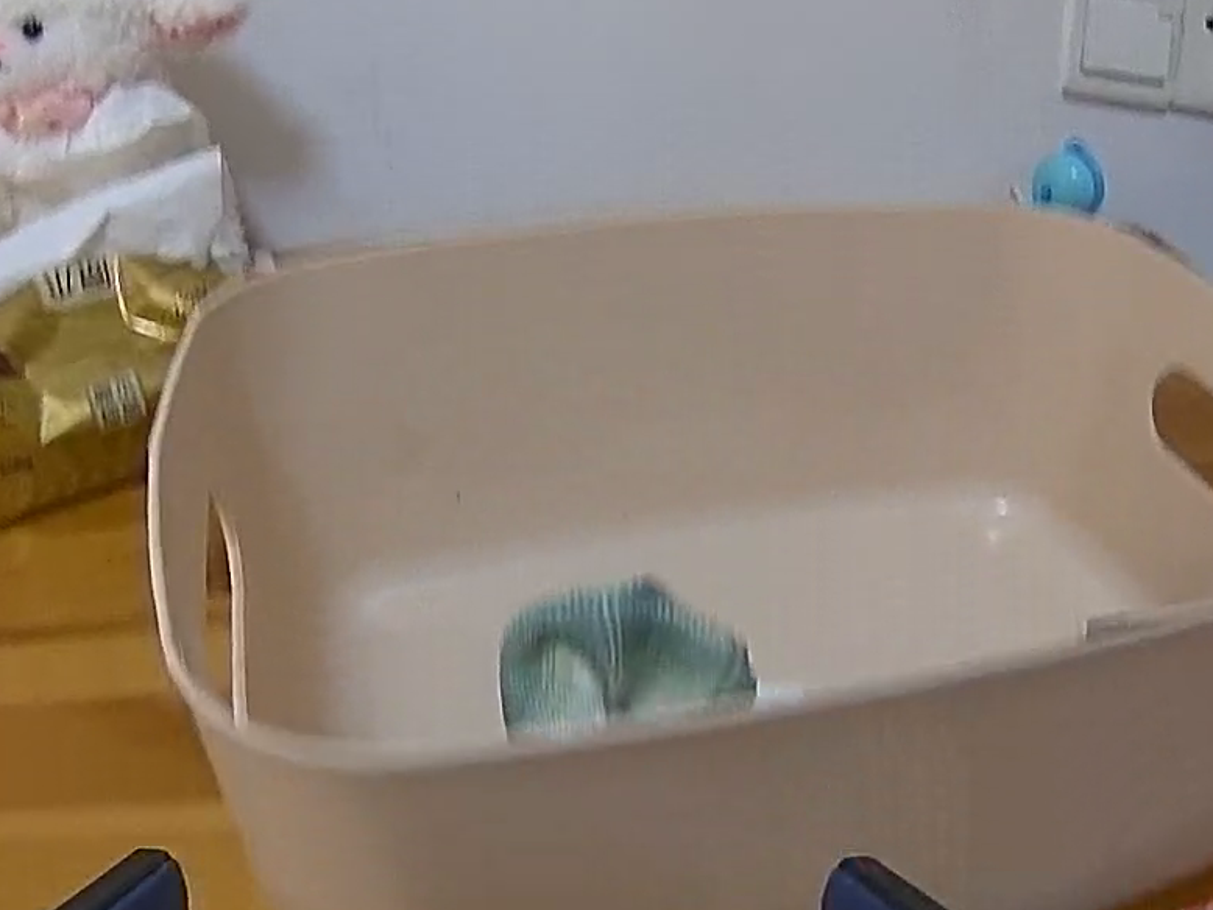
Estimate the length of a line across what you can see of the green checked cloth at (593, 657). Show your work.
Actual size ≈ 5.3 cm
Endpoints: (500, 672), (735, 636)
Size in pixels = √((735 - 500)² + (672 - 636)²) = 238 px
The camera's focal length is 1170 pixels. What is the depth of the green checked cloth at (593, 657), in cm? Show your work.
Distance from the camera = focal length · actual size / size in pixels = 1170 · 5.3 / 238 = 26.1 cm
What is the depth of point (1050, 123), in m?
0.62
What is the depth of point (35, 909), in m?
0.28
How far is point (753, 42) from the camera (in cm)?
58.1
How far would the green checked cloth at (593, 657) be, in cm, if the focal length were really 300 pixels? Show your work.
Distance from the camera = focal length · actual size / size in pixels = 300 · 5.3 / 238 = 6.7 cm
